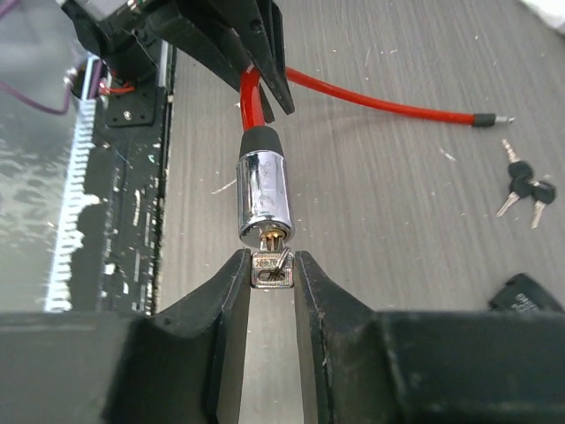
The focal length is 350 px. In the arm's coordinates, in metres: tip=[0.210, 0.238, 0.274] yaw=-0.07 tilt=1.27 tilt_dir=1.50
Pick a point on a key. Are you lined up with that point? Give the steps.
Key: pixel (271, 268)
Where the gripper would land, going straight down: (272, 257)
Gap right in the image ≈ 0.000 m
Gap up in the image ≈ -0.006 m
Image right, in the arm's axes = (cos(yaw), sin(yaw)) = (cos(-0.07), sin(-0.07)) = (0.998, -0.070)
Image up, in the arm's axes = (-sin(yaw), cos(yaw)) = (0.070, 0.998)
Move = gap right × image right + gap up × image up = 0.000 × (0.998, -0.070) + (-0.006) × (0.070, 0.998) = (0.000, -0.006) m
Goal = tip + move = (0.210, 0.238) + (0.000, -0.006) = (0.210, 0.232) m
Length of the move = √(0.000² + (-0.006)²) = 0.006 m
Lined up (within 0.02 m)? 0.006 < 0.02, so yes
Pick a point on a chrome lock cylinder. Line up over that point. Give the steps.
Chrome lock cylinder: pixel (263, 196)
Where the gripper would land, going straight down: (272, 257)
Gap right in the image ≈ -0.004 m
Gap up in the image ≈ 0.025 m
Image right, in the arm's axes = (cos(yaw), sin(yaw)) = (cos(-0.07), sin(-0.07)) = (0.998, -0.070)
Image up, in the arm's axes = (-sin(yaw), cos(yaw)) = (0.070, 0.998)
Move = gap right × image right + gap up × image up = -0.004 × (0.998, -0.070) + 0.025 × (0.070, 0.998) = (-0.002, 0.025) m
Goal = tip + move = (0.210, 0.238) + (-0.002, 0.025) = (0.208, 0.263) m
Length of the move = √((-0.002)² + 0.025²) = 0.025 m
Lined up before moving (within 0.02 m)? 0.025 ≥ 0.02, so no
